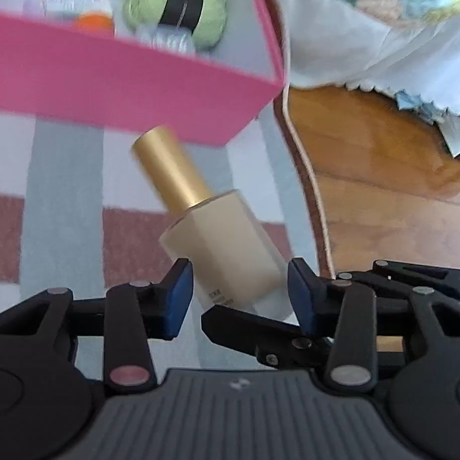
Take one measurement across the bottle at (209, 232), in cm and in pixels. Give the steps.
Actual size: about 9.1 cm
Edge pixels: (142, 135), (257, 301)
Size in the image = sqrt((257 - 142)^2 + (301 - 135)^2) = 202 px
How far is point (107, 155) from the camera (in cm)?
31.4
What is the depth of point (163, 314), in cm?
9.6
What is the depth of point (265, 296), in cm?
15.3
